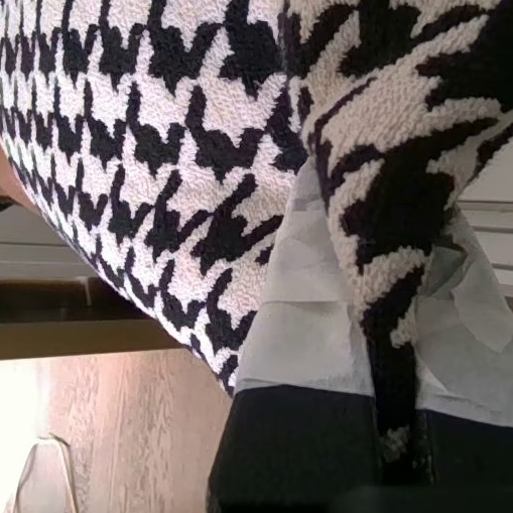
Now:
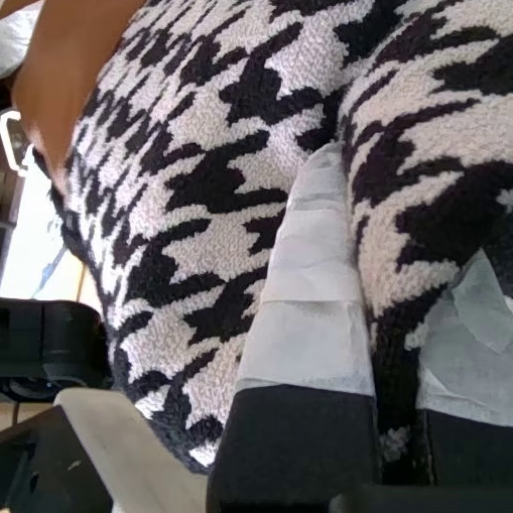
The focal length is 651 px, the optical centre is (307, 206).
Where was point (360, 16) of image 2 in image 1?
moved
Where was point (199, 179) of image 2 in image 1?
moved
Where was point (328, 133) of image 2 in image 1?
moved
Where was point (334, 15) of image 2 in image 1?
moved
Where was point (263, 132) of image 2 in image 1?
moved
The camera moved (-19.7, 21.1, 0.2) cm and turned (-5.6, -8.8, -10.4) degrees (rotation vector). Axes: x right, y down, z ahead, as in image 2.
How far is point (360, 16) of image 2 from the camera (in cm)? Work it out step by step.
Same point in image 1: it moved, so can't triangulate
Depth ≈ 13.2 cm
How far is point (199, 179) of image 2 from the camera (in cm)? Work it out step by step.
Same point in image 1: it moved, so can't triangulate
Depth ≈ 14.9 cm
